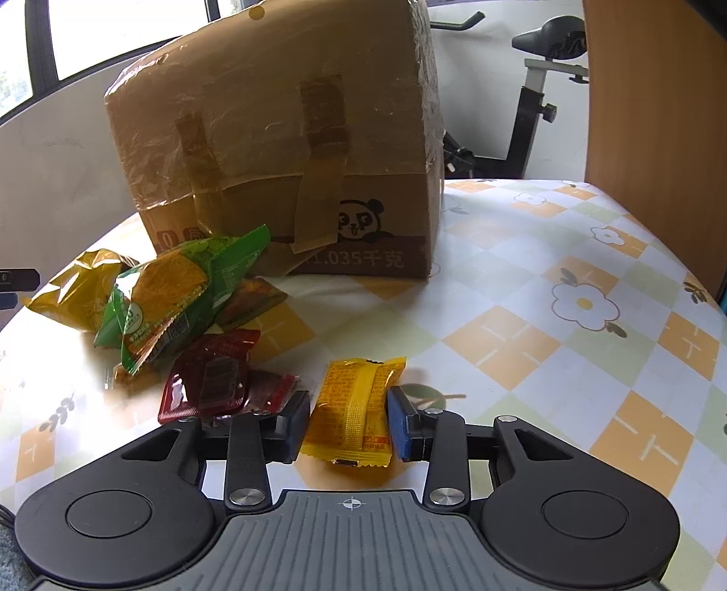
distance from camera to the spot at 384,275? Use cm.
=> The spot at 384,275 is at a depth of 26.6 centimetres.
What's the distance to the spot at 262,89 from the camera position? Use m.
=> From the viewpoint of this photo, the spot at 262,89 is 0.188 metres away.
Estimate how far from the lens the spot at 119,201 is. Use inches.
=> From where the picture was taken, the spot at 119,201 is about 37.1 inches away.
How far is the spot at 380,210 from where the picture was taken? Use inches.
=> From where the picture was taken, the spot at 380,210 is about 9.1 inches away.
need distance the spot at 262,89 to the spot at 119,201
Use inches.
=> The direct distance between the spot at 262,89 and the spot at 119,201 works out to 42.8 inches.
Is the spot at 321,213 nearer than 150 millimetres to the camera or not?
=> nope
